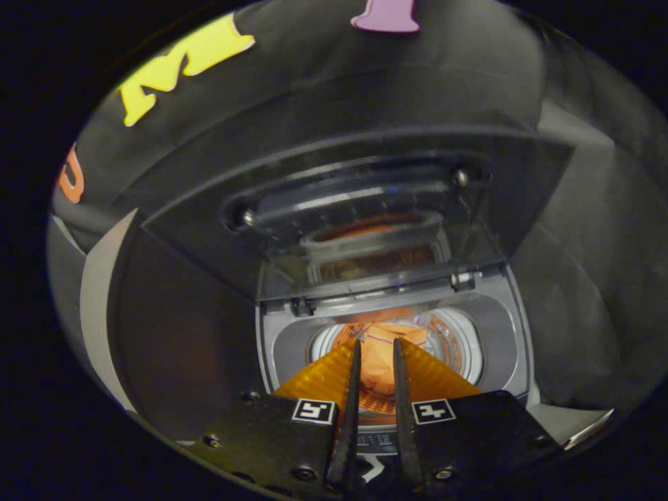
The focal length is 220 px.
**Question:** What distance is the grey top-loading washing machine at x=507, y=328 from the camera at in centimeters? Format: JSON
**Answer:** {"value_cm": 20.5}

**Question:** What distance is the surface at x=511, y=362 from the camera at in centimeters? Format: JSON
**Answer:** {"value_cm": 18.0}

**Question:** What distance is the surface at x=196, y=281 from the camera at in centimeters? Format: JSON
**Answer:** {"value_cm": 23.8}

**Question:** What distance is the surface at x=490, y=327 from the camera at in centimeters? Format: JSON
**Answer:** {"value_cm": 23.6}

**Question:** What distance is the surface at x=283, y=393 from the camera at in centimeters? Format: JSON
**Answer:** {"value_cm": 8.0}

